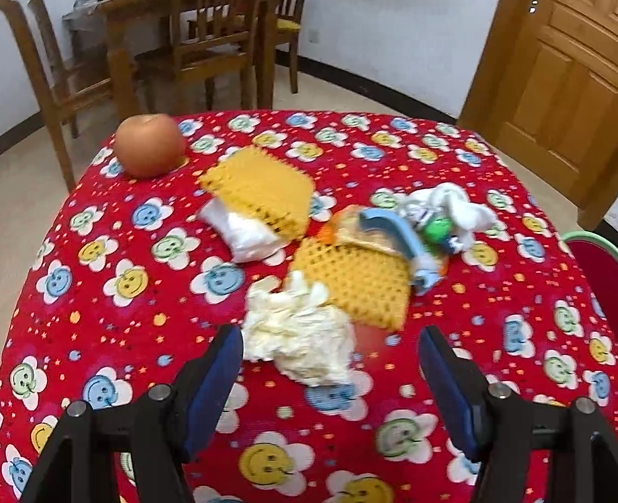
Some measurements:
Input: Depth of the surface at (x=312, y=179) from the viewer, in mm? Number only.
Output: 301
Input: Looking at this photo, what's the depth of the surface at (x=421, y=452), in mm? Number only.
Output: 146
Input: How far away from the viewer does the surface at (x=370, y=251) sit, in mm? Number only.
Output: 229
